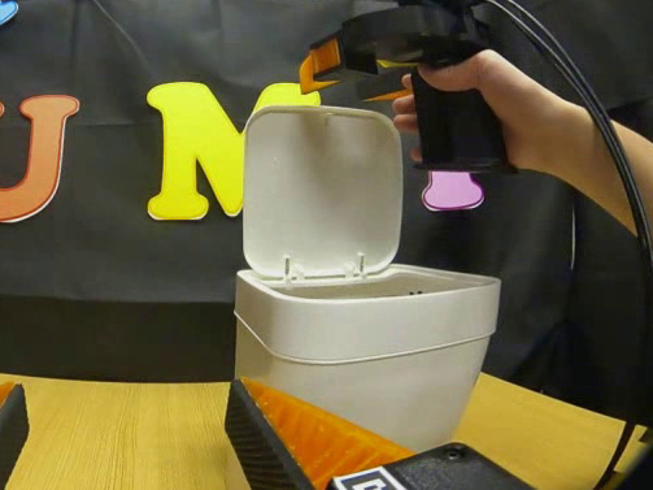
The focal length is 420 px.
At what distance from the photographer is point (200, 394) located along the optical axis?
0.632 metres

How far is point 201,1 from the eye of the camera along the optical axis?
2.306 ft

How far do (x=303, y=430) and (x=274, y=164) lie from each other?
324 millimetres

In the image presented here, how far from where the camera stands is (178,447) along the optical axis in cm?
45.0

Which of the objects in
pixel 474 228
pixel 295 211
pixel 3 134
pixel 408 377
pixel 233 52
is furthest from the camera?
pixel 474 228

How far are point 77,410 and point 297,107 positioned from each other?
54.5 centimetres

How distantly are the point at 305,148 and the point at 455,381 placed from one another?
281 millimetres

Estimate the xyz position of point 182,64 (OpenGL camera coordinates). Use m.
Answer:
(-0.247, 0.392, -0.687)

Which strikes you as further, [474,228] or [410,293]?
[474,228]

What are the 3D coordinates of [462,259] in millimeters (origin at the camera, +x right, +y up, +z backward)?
(306, -38, -883)

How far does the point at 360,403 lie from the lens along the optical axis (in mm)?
259

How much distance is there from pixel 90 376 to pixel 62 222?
1.063 feet

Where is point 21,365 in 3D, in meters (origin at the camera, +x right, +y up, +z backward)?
(-0.514, -0.268, -0.567)

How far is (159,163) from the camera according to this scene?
67.4 centimetres

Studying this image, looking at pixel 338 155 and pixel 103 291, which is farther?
pixel 103 291

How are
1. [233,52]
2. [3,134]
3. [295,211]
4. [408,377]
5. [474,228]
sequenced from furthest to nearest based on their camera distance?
[474,228] → [233,52] → [3,134] → [295,211] → [408,377]

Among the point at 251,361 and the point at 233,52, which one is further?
the point at 233,52

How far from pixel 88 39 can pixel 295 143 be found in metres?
0.565

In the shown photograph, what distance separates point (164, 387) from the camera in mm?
636

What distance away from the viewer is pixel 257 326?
295 millimetres

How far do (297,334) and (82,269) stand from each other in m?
0.533

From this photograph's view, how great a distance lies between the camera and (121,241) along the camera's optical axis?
64.4cm

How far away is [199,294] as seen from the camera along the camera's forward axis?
68.7 cm
